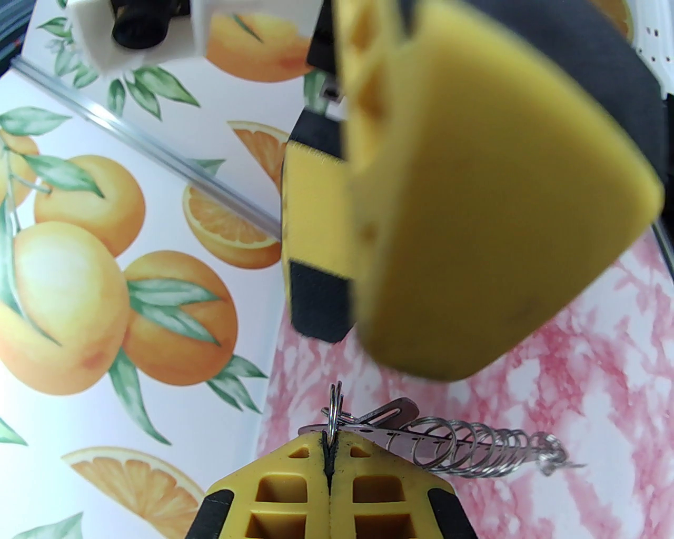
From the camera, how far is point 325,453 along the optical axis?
0.251 feet

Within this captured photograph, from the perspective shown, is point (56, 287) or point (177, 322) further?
point (177, 322)

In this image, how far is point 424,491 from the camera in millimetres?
60

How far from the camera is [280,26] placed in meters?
0.467

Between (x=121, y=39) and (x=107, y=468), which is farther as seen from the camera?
(x=107, y=468)

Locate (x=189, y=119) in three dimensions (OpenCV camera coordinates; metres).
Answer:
(-0.287, -0.311, 0.638)

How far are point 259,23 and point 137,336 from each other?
0.581 meters

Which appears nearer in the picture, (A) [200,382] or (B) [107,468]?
(B) [107,468]

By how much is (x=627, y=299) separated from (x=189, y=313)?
707 mm

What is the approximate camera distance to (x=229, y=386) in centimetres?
66.0

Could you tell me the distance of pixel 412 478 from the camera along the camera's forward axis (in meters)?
0.065

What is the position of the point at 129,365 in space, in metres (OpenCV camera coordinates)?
(-0.352, 0.166, 0.537)

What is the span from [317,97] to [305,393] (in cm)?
52.4

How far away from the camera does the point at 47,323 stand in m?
0.447

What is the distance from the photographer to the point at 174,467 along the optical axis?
517 mm

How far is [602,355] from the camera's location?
26.6 centimetres

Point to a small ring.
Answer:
(333,416)

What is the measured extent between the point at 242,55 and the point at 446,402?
0.620 metres
